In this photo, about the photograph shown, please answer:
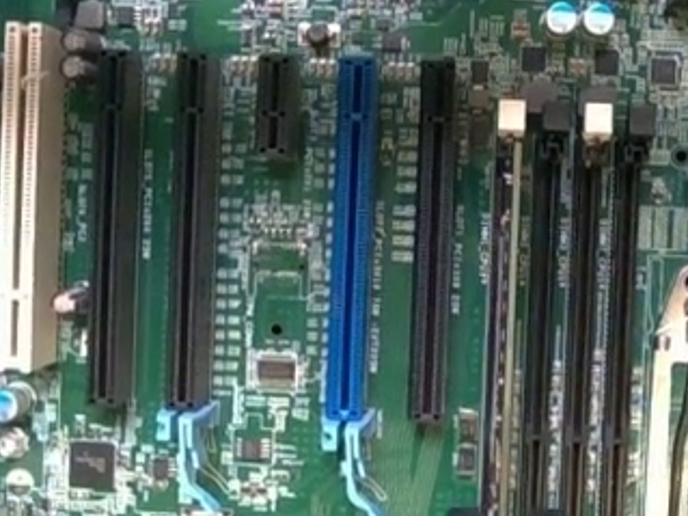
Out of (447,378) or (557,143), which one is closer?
(557,143)

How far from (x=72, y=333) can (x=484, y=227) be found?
111 millimetres

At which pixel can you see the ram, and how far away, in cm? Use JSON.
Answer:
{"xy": [507, 337], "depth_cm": 18.9}

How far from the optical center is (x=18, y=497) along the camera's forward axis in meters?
0.237

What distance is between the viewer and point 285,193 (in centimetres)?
22.4

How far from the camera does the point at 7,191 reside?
217 mm

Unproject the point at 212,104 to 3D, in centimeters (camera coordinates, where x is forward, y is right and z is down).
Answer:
(22.0, -3.3, -3.9)

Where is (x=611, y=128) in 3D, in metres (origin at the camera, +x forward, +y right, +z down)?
(0.193, 0.063, -0.030)

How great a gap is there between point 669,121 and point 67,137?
15.6cm

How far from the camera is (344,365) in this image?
0.710 feet

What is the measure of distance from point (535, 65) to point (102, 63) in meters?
0.109

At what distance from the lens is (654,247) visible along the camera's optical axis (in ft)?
0.693

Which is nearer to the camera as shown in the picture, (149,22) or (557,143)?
(557,143)

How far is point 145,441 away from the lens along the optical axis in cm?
23.2

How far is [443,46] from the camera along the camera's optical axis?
0.709ft

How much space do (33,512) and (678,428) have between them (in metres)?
0.170

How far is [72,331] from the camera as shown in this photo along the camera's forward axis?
0.232 m
